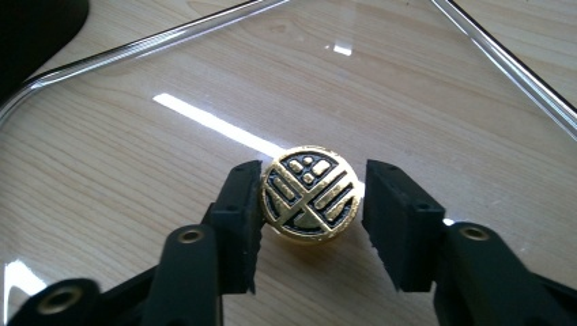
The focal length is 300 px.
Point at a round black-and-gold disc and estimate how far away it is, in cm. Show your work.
Pixel: (309, 192)
Edges: (310, 146), (310, 242)
Apparent span = 242 − 146 = 96 px
Actual span ≈ 3.0 cm
Depth = focal length × actual span ÷ apparent span = 300 × 3.0 ÷ 96 = 9.4 cm
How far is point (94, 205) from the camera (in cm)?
12.8
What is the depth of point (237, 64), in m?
0.158
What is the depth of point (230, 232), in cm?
7.0
